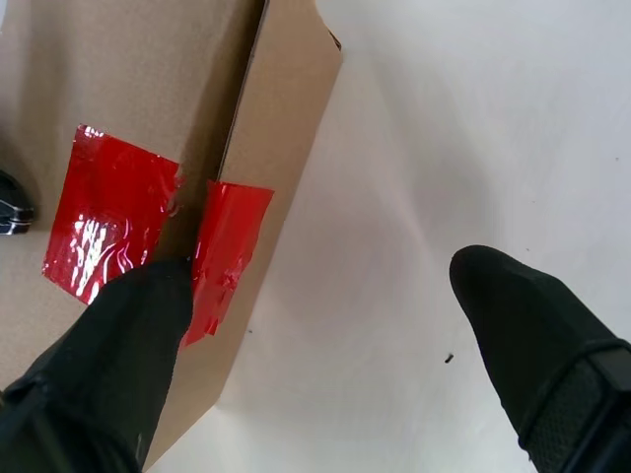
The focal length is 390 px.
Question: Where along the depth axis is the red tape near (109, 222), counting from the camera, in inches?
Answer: 3.9 in

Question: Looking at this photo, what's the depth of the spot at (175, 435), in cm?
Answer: 13.7 cm

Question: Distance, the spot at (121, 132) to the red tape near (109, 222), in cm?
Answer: 2.3 cm

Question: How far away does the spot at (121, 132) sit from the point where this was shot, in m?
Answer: 0.099 m

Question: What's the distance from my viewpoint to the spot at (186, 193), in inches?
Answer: 3.7 in

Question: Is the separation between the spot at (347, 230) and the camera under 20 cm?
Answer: yes

